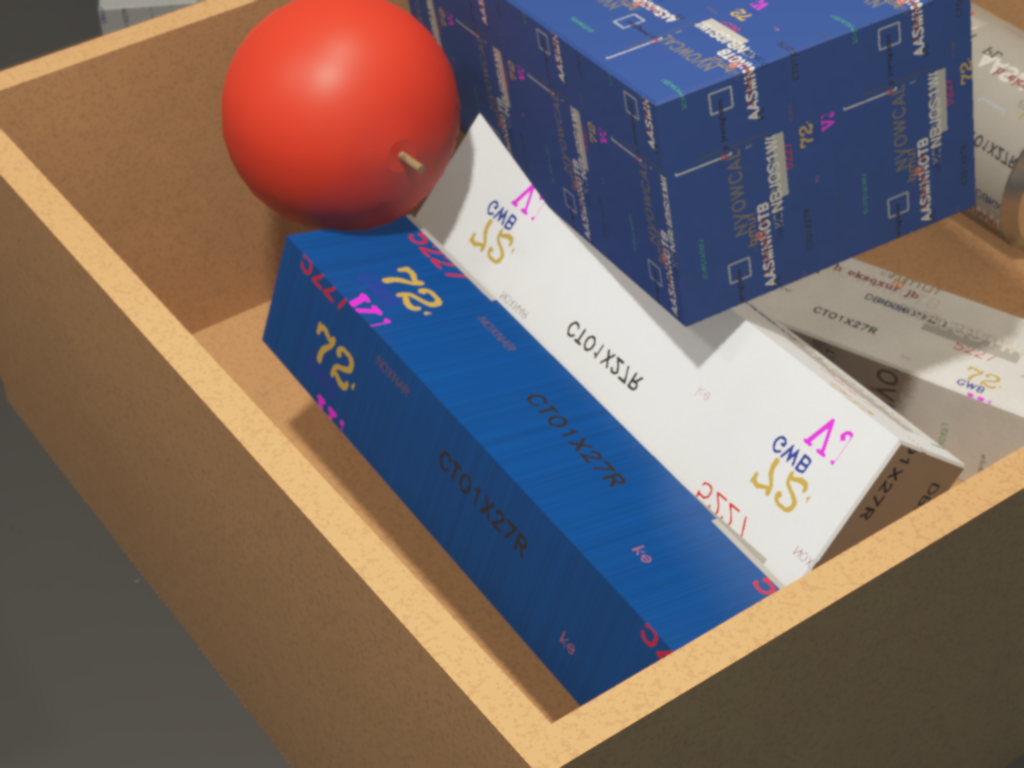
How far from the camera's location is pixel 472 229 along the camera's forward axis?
573mm

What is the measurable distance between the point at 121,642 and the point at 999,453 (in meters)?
0.270

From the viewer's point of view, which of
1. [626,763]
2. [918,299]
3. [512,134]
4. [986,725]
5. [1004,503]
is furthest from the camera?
[918,299]

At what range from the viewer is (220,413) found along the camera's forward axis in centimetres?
44.2

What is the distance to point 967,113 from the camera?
1.643 feet

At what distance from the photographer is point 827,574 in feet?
1.318

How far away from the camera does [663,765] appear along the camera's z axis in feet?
1.280

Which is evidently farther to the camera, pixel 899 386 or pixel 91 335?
pixel 899 386

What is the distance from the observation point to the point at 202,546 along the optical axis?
0.498 metres

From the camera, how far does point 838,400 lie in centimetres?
48.2

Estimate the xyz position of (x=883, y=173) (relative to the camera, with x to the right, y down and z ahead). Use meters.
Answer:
(0.099, -0.056, 0.498)

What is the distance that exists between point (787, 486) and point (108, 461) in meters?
0.198

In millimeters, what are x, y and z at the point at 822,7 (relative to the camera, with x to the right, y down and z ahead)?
(80, -97, 483)

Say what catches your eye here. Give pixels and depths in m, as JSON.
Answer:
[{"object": "box", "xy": [505, 456], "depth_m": 0.486}]

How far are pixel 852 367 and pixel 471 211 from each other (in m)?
0.129

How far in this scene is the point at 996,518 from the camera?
0.421 meters

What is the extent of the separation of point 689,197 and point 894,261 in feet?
0.722

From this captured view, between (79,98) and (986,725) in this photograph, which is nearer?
(986,725)
